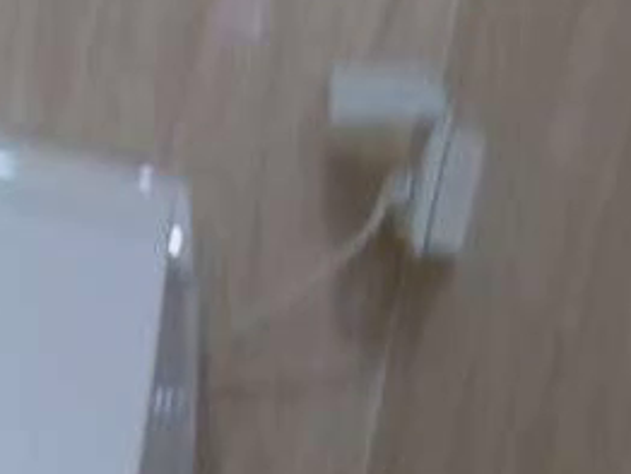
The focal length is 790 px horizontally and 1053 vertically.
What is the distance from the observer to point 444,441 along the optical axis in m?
0.839

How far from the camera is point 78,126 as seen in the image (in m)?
0.839

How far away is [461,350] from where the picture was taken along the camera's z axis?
2.773 ft

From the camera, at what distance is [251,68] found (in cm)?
86.6

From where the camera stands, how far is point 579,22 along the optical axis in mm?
745

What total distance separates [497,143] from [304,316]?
0.237 meters

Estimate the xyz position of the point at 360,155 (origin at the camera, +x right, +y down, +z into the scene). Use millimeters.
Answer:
(42, -65, 884)

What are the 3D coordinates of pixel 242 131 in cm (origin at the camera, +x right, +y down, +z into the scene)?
(-8.5, -8.7, 86.7)

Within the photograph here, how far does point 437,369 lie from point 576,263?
0.775 ft

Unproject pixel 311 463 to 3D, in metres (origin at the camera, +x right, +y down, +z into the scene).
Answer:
(-0.008, 0.191, 0.876)

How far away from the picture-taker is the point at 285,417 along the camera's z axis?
884 millimetres

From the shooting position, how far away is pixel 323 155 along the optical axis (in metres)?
0.881

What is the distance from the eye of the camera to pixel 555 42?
776mm

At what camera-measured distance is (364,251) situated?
0.884 meters

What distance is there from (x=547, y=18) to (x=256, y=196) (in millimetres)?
312
